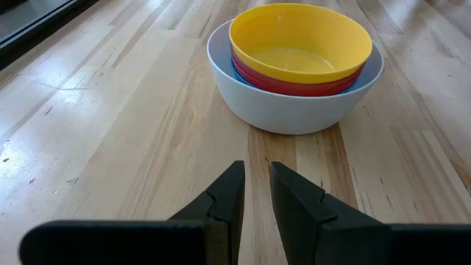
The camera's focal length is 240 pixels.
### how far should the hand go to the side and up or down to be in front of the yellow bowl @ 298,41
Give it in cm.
right: 5.5 cm, then up: 6.3 cm

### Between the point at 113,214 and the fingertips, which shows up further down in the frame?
the point at 113,214

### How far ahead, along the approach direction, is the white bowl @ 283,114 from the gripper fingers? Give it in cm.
8.7 cm

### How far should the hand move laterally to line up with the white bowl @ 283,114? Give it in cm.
right: 2.6 cm

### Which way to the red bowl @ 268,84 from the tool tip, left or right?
right

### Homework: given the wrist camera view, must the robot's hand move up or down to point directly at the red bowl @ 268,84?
up

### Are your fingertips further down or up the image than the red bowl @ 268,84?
down

